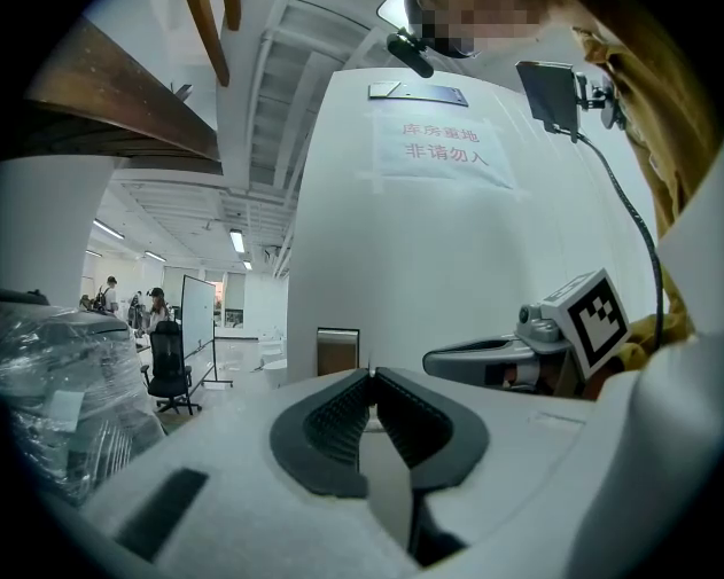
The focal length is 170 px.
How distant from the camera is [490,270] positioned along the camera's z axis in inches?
10.73

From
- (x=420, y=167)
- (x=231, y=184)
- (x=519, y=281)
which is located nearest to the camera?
(x=519, y=281)

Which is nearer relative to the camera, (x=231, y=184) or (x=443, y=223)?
(x=443, y=223)

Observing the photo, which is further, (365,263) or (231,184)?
(231,184)

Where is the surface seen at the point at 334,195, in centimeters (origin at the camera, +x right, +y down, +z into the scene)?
(-6.1, -20.7, 34.9)

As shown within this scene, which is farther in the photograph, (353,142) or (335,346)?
(353,142)

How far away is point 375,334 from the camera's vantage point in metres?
0.289

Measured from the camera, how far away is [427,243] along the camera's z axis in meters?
0.299

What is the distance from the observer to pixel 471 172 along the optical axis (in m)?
0.306

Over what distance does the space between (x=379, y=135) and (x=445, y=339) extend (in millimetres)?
505

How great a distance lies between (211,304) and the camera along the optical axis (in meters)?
2.104

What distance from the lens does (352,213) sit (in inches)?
13.13

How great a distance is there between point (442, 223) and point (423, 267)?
0.326 feet

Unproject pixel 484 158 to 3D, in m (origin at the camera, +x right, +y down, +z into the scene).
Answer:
(0.299, -0.319, 0.305)

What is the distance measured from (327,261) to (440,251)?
0.690 feet

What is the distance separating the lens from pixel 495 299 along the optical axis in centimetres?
26.3

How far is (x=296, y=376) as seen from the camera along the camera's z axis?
0.296m

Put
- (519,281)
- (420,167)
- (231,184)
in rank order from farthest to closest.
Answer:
(231,184), (420,167), (519,281)

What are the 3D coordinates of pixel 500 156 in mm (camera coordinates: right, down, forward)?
(354, -339, 299)

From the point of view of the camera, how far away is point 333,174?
1.182ft

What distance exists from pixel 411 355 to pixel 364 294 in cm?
13.3

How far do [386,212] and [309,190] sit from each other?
19.5cm

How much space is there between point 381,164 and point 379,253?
0.224 m
